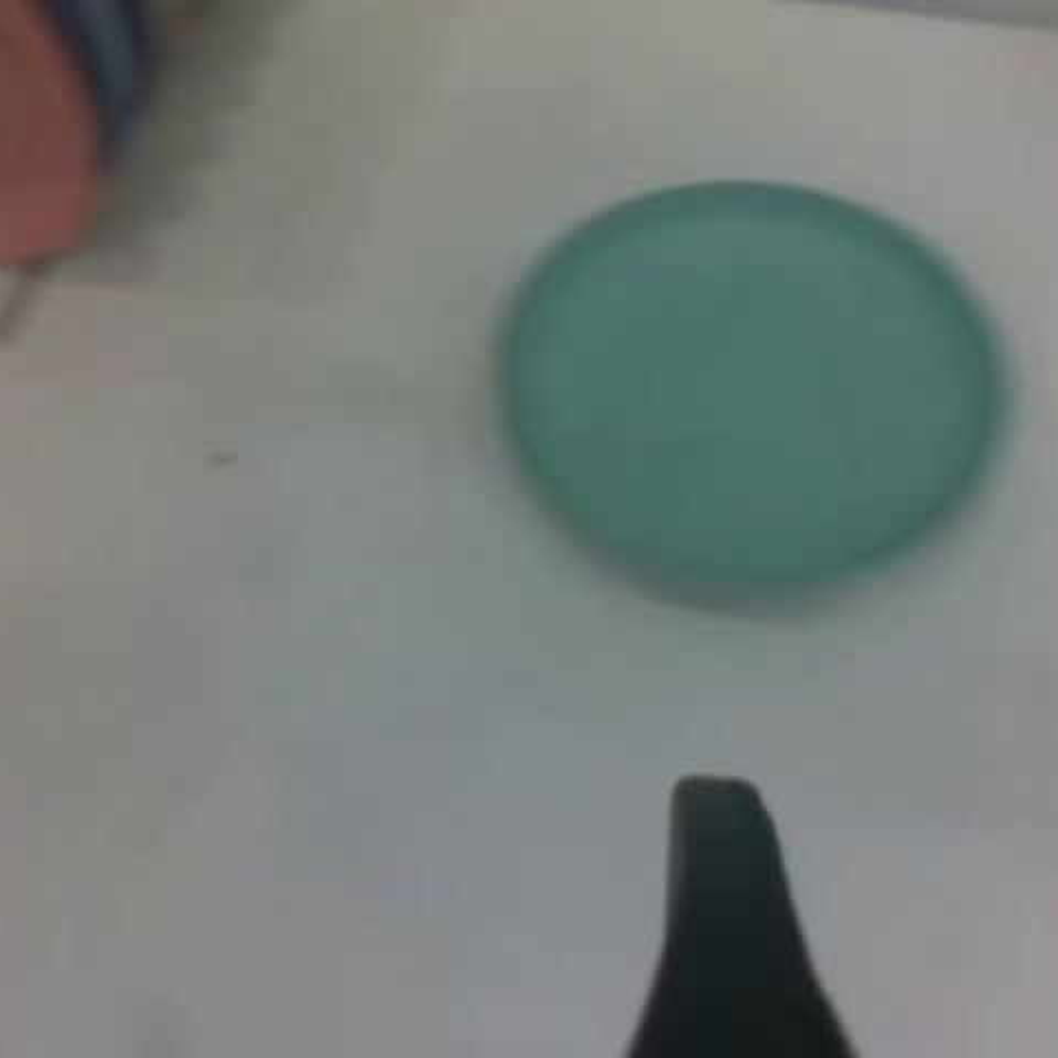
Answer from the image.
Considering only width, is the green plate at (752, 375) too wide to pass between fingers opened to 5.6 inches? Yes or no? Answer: Yes
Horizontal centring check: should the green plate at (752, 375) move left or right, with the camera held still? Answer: Left
